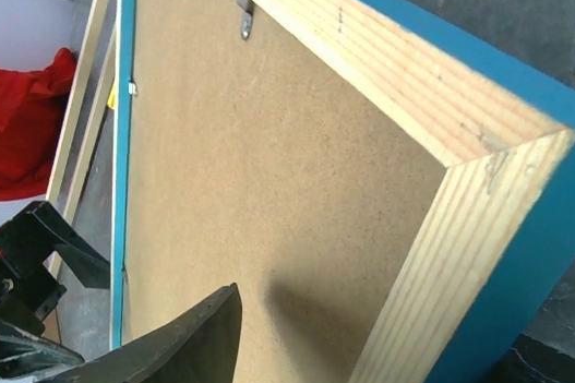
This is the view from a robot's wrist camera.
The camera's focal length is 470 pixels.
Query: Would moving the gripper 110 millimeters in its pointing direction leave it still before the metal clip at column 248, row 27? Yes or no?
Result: No
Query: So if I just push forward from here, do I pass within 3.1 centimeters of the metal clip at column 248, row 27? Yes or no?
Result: No
